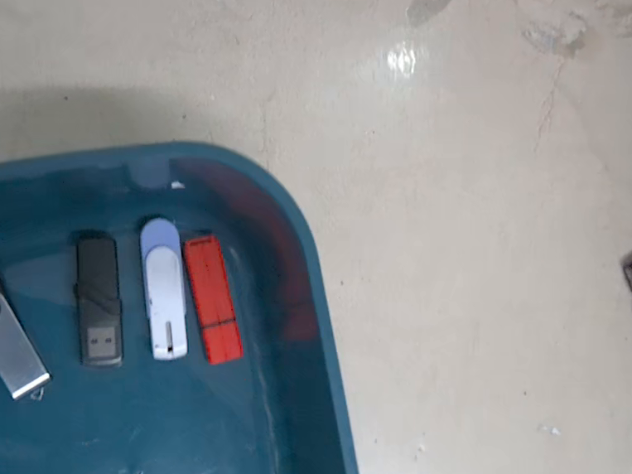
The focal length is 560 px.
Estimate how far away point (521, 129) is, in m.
0.320
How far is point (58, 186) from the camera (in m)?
0.202
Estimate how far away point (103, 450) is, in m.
0.251
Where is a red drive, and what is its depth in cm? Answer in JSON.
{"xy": [206, 265], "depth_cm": 25.9}
